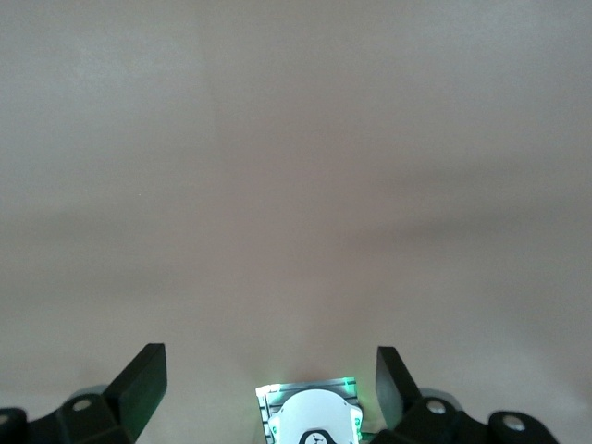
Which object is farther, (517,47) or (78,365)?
(78,365)

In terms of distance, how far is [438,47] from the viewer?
19.99 inches

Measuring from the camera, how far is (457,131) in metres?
0.55

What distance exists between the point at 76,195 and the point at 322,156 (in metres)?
0.40

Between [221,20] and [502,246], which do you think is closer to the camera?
[221,20]

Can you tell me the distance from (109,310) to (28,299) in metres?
0.14

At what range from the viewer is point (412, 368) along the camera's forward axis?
68.6cm

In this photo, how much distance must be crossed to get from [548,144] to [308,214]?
390mm

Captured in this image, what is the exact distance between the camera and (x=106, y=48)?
0.50 metres

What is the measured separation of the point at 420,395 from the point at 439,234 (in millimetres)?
524

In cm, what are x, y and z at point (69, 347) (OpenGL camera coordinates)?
(-42.5, -23.1, -66.0)

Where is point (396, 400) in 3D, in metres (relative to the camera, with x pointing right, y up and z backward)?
(0.032, -0.059, -0.118)

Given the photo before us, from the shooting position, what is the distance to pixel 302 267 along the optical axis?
0.61 metres

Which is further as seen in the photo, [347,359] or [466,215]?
[347,359]

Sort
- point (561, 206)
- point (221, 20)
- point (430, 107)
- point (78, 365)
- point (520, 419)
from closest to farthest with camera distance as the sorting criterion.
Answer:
1. point (520, 419)
2. point (221, 20)
3. point (430, 107)
4. point (561, 206)
5. point (78, 365)

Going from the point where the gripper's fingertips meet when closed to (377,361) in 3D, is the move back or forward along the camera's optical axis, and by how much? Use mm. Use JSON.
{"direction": "back", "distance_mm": 19}

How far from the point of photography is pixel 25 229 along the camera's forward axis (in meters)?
0.59

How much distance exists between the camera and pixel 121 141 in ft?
1.78

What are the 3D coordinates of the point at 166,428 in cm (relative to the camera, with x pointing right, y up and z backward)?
(-27.1, -42.0, -72.5)

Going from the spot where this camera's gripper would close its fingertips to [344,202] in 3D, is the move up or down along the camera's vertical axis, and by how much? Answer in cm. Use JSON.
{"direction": "up", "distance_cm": 9.4}

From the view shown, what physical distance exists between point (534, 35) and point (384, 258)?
0.39 meters

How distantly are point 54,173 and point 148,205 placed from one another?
151 millimetres

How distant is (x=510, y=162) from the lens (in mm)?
561

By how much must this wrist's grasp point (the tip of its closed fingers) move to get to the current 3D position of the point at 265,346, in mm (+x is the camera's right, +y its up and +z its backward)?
(-51, -169, -501)

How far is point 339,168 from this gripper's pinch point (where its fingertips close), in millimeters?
430

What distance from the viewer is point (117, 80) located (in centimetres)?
51.6

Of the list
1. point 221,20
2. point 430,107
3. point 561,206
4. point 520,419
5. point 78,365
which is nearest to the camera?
point 520,419
